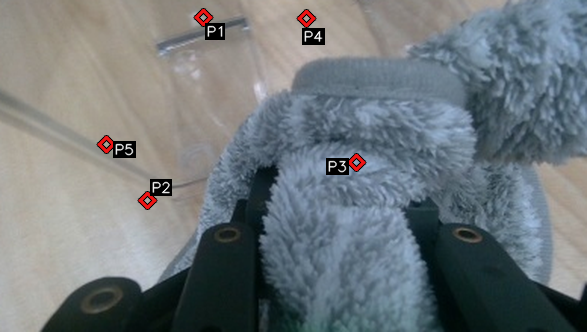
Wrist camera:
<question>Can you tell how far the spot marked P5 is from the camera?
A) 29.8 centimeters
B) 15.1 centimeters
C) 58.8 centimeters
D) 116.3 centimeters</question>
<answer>B</answer>
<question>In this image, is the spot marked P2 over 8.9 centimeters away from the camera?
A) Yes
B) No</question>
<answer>A</answer>
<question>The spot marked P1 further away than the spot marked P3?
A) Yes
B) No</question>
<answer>A</answer>
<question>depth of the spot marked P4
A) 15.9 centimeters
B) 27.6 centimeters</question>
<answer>A</answer>
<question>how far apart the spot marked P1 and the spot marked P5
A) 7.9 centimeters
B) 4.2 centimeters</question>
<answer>A</answer>
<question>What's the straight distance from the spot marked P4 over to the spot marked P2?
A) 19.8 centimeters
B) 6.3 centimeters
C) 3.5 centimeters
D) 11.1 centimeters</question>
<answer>D</answer>
